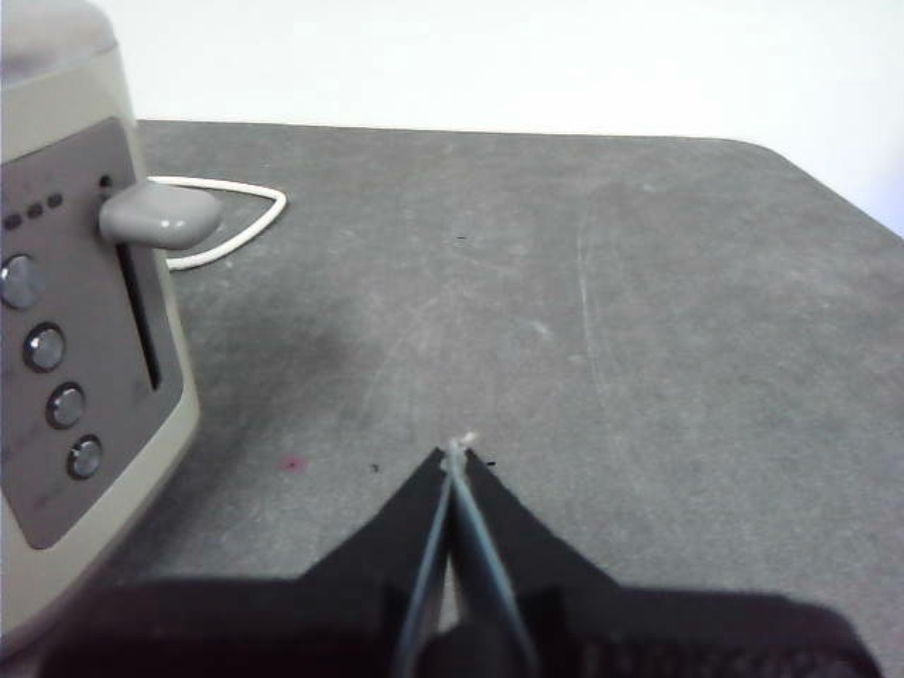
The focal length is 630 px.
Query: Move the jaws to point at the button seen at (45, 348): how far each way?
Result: Left 4.6 in and up 0.2 in.
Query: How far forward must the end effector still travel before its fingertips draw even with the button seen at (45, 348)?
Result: Roughly 2.0 in.
